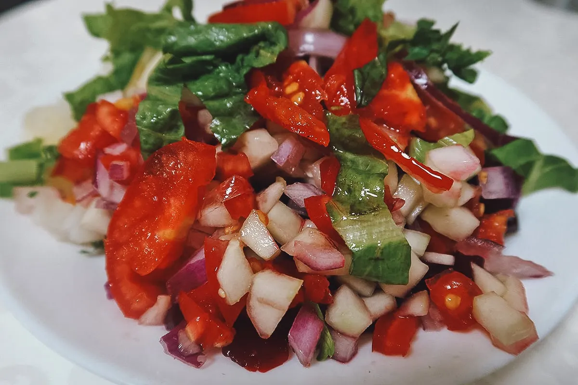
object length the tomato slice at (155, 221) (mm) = 50
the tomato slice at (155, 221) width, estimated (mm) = 20
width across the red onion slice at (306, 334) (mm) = 8
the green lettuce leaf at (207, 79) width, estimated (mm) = 38
